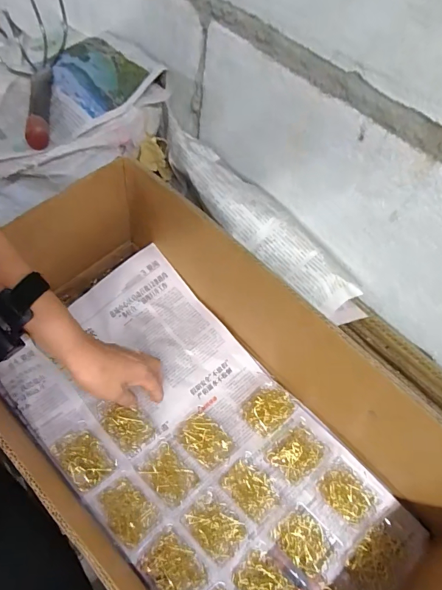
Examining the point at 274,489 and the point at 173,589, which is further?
the point at 274,489

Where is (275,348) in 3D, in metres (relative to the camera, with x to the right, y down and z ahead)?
(0.065, 0.083, 0.519)

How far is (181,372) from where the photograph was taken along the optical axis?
51.8 cm

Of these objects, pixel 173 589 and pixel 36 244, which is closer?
pixel 173 589

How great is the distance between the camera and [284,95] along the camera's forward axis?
50.1cm

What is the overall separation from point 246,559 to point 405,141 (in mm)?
463

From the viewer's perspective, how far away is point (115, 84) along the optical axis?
21.77 inches

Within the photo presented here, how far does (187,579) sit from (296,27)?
0.585 metres

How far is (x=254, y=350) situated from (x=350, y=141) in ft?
0.865

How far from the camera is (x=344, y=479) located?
1.544ft

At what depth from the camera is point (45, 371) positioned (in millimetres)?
474

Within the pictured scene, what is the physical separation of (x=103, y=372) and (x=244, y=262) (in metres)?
0.209

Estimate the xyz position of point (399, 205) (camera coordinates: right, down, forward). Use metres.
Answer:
(0.177, -0.078, 0.464)

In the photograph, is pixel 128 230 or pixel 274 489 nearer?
pixel 274 489

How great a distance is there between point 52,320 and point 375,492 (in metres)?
0.440

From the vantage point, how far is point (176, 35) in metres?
0.573

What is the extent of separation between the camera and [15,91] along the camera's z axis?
59.4cm

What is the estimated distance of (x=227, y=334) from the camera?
0.568m

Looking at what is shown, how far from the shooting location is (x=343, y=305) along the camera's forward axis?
1.771ft

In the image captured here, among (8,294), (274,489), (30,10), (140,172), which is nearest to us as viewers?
(8,294)

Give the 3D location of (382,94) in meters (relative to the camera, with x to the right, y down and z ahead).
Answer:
(0.140, -0.169, 0.433)

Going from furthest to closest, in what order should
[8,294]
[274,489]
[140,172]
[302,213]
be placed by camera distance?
1. [302,213]
2. [140,172]
3. [274,489]
4. [8,294]

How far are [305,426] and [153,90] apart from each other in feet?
1.551
